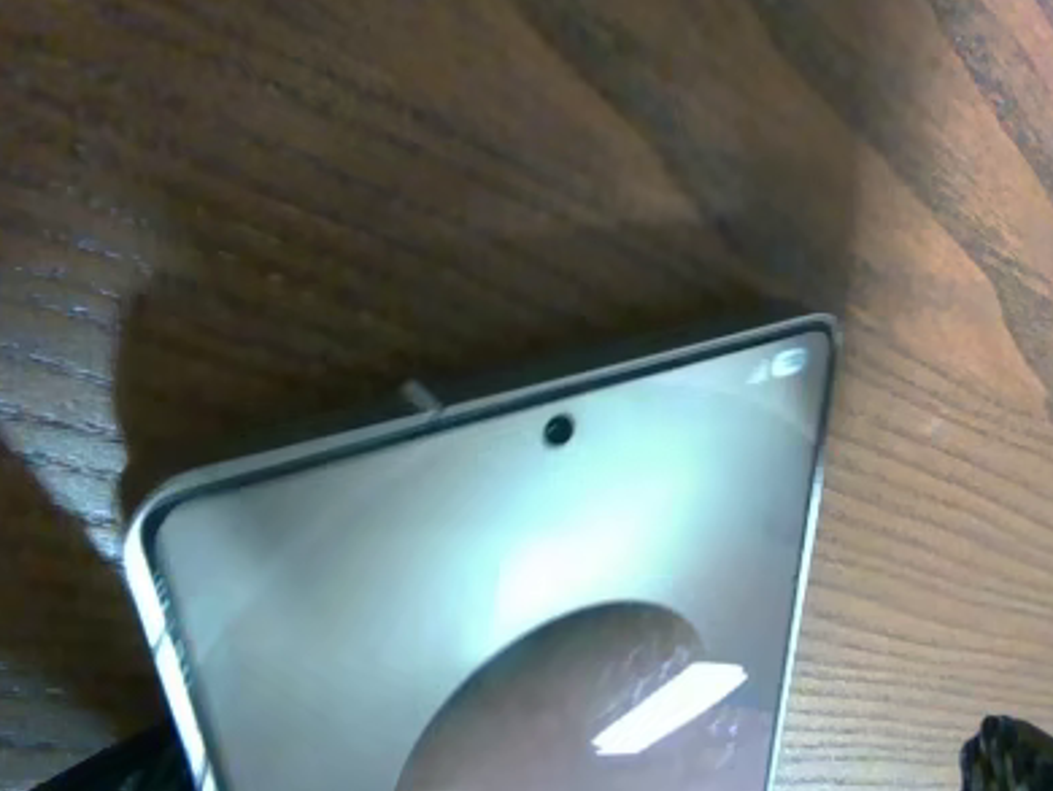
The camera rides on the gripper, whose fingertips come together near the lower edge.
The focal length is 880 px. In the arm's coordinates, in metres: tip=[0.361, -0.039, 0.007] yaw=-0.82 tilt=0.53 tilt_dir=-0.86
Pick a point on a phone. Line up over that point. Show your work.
Phone: at (468, 592)
Going straight down, the gripper lands at: (544, 712)
Error right in the picture ≈ -0.008 m
Error up in the picture ≈ 0.020 m
Picture right, in the arm's axes = (cos(yaw), sin(yaw)) = (cos(-0.82), sin(-0.82)) = (0.682, -0.731)
Picture up, in the arm's axes = (-sin(yaw), cos(yaw)) = (0.731, 0.682)
Move = error right · picture right + error up · picture up = -0.008 · (0.682, -0.731) + 0.020 · (0.731, 0.682) = (0.009, 0.019) m
Goal = tip + move = (0.361, -0.039) + (0.009, 0.019) = (0.370, -0.020) m
Length of the move = √(0.009² + 0.019²) = 0.021 m
Already lined up (within 0.02 m)? 0.021 ≥ 0.02, so no
